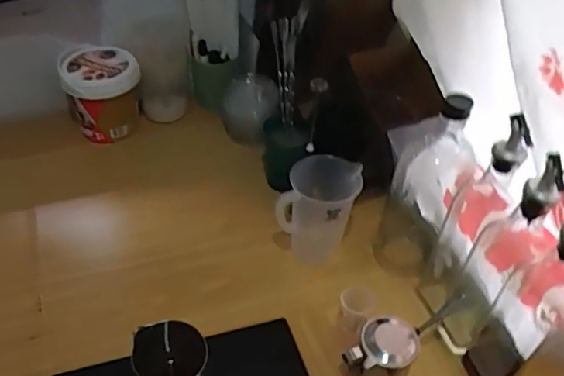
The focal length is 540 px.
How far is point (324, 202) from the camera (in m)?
0.711
